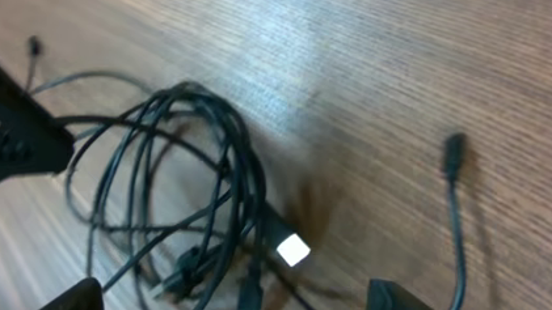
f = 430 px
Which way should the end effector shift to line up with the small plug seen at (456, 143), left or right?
right
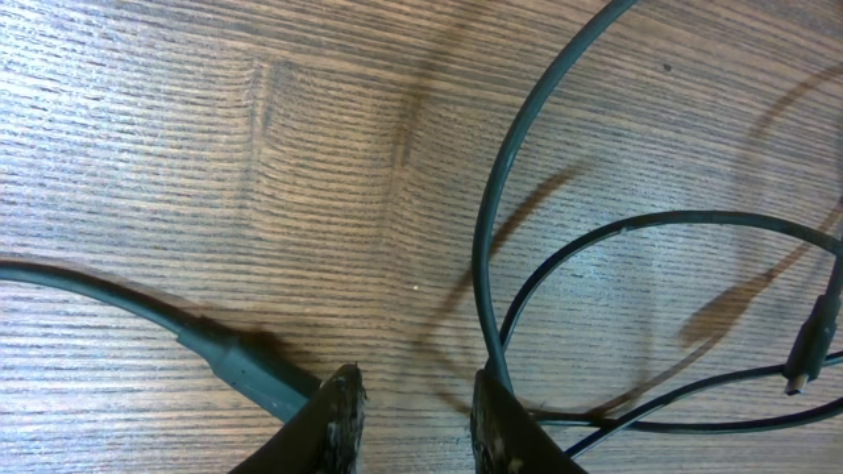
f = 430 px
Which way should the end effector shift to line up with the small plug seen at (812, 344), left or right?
right
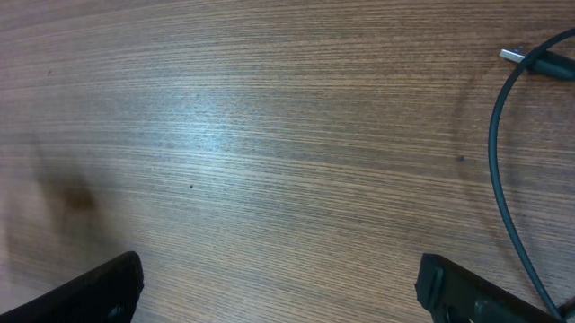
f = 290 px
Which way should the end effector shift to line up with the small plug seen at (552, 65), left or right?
right
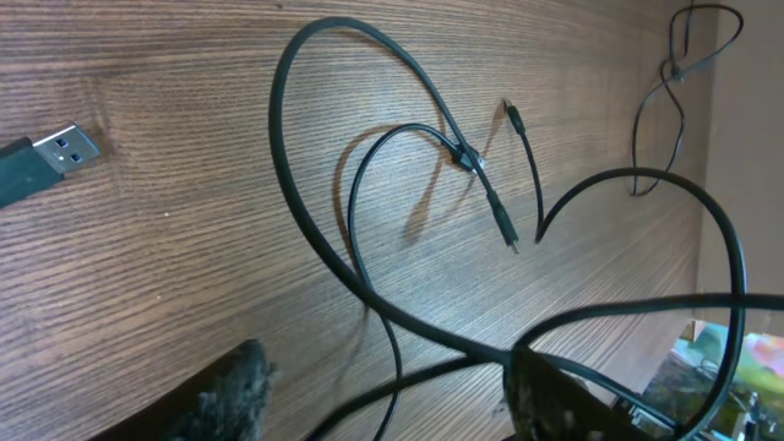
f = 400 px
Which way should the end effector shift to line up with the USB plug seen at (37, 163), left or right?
left
